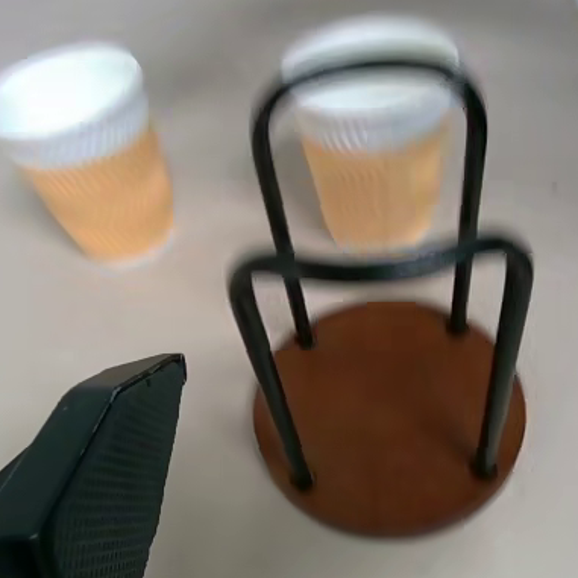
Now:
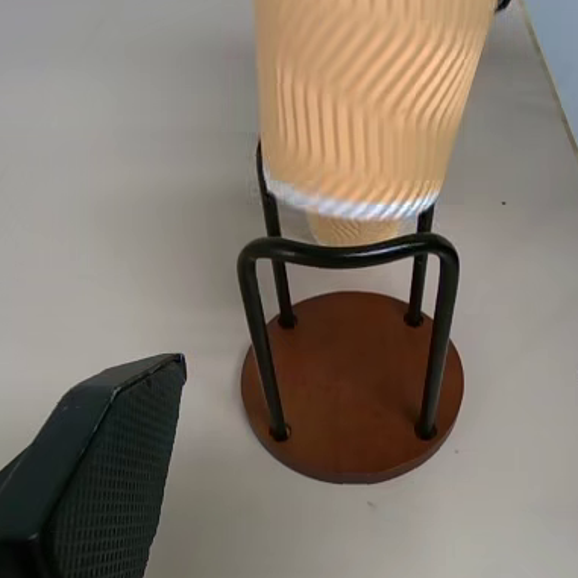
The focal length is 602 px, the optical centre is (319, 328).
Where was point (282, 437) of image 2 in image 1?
[307, 486]
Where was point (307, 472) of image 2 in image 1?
[338, 527]
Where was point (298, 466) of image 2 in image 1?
[327, 520]
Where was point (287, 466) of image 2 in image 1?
[314, 519]
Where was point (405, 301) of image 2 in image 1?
[446, 307]
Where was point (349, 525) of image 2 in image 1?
out of view
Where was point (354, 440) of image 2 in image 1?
[394, 486]
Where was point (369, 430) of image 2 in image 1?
[412, 471]
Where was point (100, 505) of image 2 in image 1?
on the gripper
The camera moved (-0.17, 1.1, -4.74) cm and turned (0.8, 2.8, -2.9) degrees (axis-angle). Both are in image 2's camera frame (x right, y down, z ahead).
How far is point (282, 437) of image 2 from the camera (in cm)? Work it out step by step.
Match in image 1: (307, 486)
Lens distortion: small
Corrected for the turn = (307, 486) rotated by (-0.8, -2.8, 2.9) degrees = (269, 494)
Parallax in y = 494 - 437 = 57 px
Pixels from centre = 494 - 328 = 166 px
Depth = (focal length * move down - pixels from centre * move ahead) / parallax = (602 * 1.1 - 166 * (-4.74)) / 57 = (662.2 - (-786.84)) / 57 = 1449.04 / 57 = 25.4 cm
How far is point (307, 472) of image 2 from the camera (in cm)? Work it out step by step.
Match in image 1: (338, 527)
Lens distortion: small
Corrected for the turn = (338, 527) rotated by (-0.8, -2.8, 2.9) degrees = (298, 536)
Parallax in y = 536 - 472 = 64 px
Pixels from centre = 536 - 328 = 208 px
Depth = (focal length * move down - pixels from centre * move ahead) / parallax = (602 * 1.1 - 208 * (-4.74)) / 64 = (662.2 - (-985.92)) / 64 = 1648.12 / 64 = 25.8 cm
